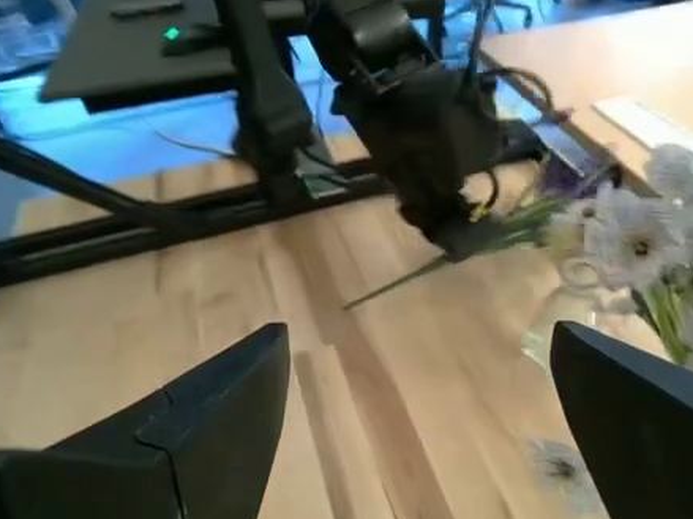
Please identify which of the purple-blossomed sprig near <532, 220> and point <146, 147> is nearest the camera.
Answer:
The purple-blossomed sprig near <532, 220>.
Which is nearer to the camera, would you say: point <395, 115> or point <242, 57>?
Answer:
Point <395, 115>.
farther from camera: point <542, 515> or point <87, 223>?
Answer:
Point <87, 223>.
how far away is point <160, 150> from the camera in this shot
No need to be exact.
Answer:
99 inches.
What's the distance from my viewpoint to point <673, 496>? No need to be exact.
Answer:
3 inches.
